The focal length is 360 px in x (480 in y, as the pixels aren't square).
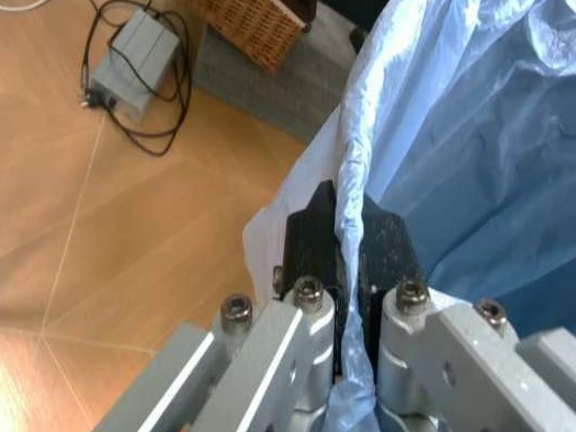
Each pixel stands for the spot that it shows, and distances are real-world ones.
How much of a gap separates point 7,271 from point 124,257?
0.205 meters

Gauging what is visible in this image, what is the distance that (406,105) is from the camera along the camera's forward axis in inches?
6.24

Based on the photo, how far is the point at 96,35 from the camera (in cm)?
99.6

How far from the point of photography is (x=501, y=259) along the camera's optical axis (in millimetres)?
221

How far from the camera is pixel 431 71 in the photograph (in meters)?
0.151

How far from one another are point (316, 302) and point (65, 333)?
79.4cm

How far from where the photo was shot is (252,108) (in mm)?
1150

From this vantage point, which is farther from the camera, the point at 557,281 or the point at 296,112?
the point at 296,112

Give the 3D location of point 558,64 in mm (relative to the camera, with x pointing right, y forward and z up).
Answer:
(124, 153, 52)

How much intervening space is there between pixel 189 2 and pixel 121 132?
0.469 m

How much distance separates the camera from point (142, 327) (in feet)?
2.613

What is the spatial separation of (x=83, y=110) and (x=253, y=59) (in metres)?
0.473

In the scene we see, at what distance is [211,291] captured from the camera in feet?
2.946

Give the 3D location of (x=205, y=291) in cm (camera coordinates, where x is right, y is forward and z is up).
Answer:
(-20.0, 89.2, -13.8)

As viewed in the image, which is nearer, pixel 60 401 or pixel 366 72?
pixel 366 72

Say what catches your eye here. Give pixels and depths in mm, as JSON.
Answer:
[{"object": "wicker basket", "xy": [248, 10], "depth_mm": 988}, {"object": "crinkly blue bag", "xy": [510, 136], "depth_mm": 186}, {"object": "power adapter", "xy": [138, 42], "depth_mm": 998}]

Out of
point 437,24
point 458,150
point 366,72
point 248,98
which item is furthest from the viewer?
point 248,98

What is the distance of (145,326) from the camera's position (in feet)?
2.628
